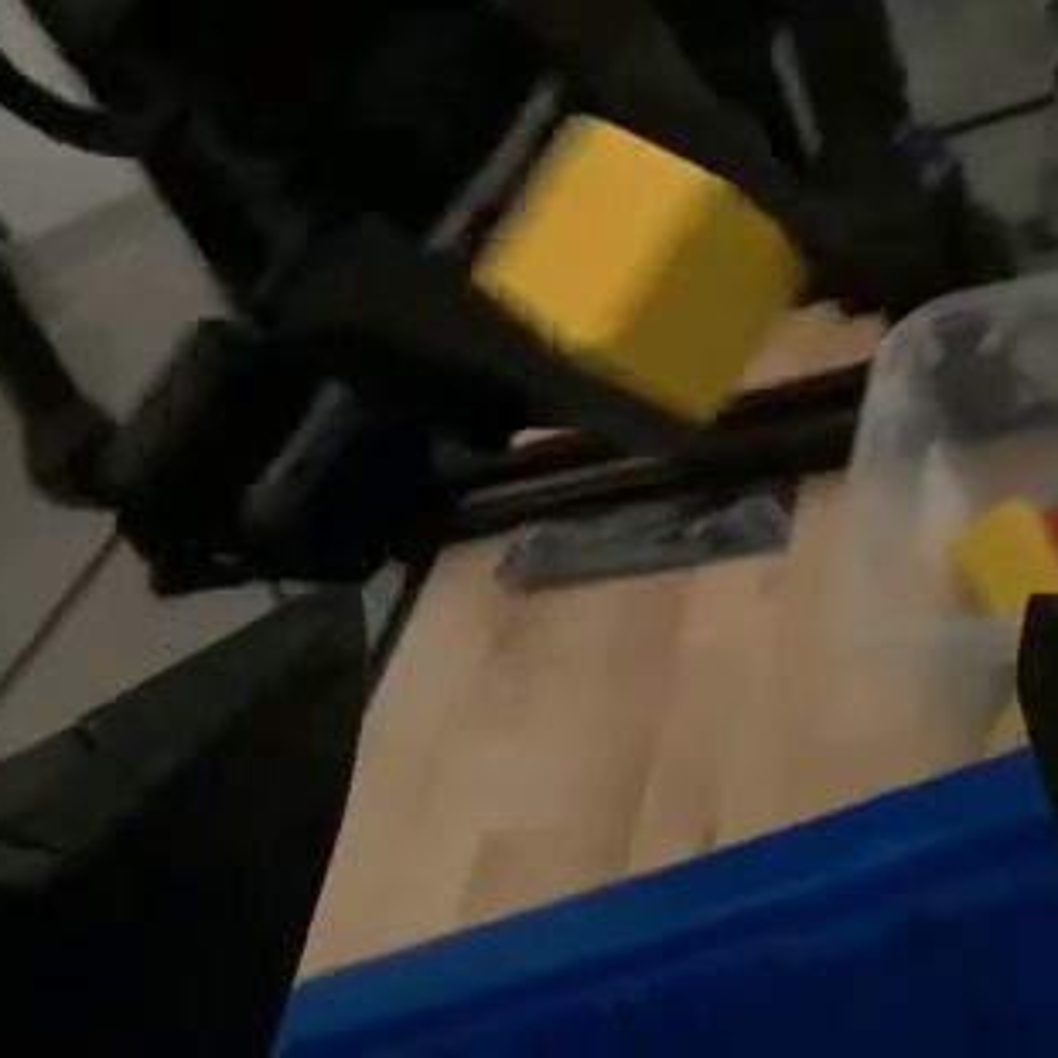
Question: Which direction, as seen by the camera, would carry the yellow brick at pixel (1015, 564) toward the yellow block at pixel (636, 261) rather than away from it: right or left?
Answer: Left

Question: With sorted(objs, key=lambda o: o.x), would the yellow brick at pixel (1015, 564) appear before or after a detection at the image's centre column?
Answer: After

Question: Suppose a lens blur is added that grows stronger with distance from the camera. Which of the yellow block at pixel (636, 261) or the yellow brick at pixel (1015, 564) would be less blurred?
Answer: The yellow block

